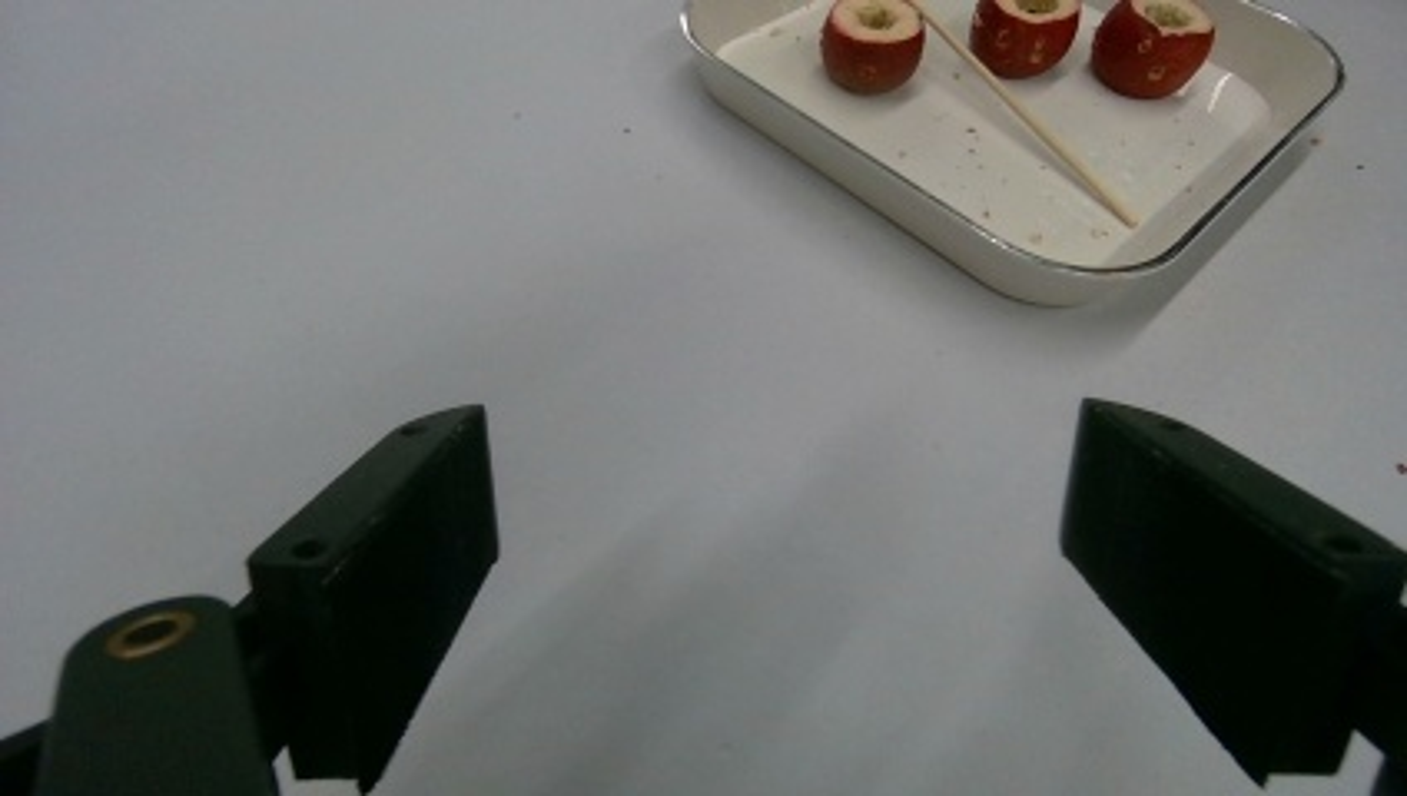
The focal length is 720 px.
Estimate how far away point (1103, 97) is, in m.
0.215
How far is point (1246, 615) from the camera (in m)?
0.068
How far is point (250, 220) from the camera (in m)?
0.178
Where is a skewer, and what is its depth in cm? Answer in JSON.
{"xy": [1036, 124], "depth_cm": 20.0}
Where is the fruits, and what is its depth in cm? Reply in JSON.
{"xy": [871, 44], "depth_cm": 19.5}
